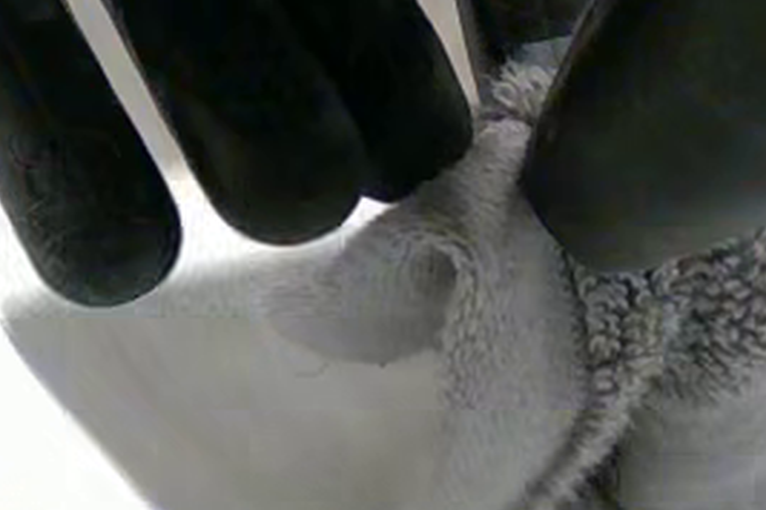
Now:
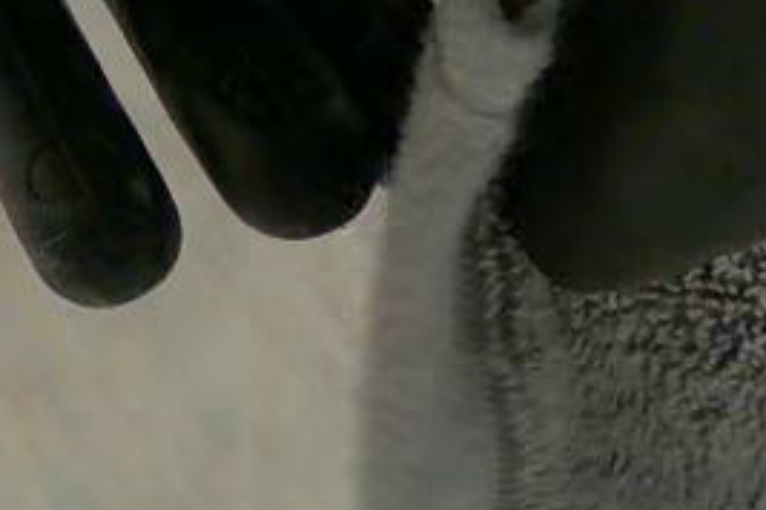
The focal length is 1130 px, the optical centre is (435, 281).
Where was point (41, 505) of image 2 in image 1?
out of view
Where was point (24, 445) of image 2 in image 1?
out of view
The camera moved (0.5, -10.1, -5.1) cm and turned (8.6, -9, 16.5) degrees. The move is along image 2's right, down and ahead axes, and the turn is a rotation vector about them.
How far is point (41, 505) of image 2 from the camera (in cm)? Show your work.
Match in image 1: out of view, so can't triangulate
Depth ≈ 64.6 cm
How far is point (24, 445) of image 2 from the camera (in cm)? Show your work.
Match in image 1: out of view, so can't triangulate
Depth ≈ 64.2 cm
